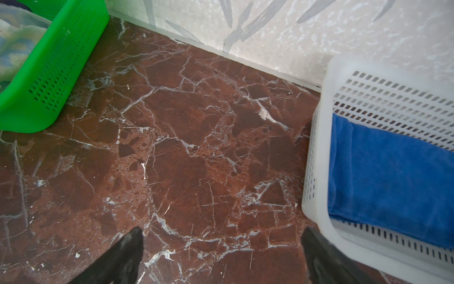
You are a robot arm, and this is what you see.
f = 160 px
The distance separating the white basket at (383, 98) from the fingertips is 34.5 cm.
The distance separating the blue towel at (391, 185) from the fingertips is 33.7 cm.
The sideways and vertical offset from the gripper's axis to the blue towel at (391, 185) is 29.0 cm right and 9.3 cm down.
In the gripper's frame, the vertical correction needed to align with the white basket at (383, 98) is 3.0 cm up.
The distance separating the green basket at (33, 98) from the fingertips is 32.2 cm.
